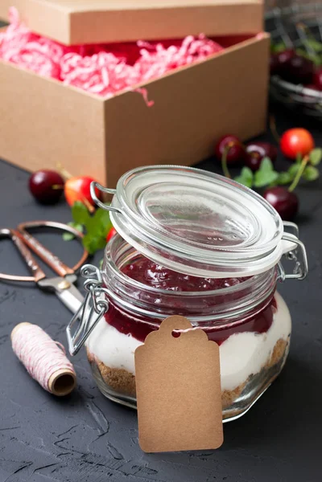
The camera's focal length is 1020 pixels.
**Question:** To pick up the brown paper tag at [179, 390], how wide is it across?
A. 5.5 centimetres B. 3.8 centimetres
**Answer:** B.

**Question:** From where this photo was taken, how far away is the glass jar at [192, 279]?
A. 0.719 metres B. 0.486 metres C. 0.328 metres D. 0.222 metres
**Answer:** B.

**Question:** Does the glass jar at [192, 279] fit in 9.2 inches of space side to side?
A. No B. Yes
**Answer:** B.

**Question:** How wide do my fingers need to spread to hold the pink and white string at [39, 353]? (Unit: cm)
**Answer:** 1.9 centimetres

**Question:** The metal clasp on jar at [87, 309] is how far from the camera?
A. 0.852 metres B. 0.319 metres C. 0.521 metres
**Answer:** C.

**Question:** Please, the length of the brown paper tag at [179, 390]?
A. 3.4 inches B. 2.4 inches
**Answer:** B.

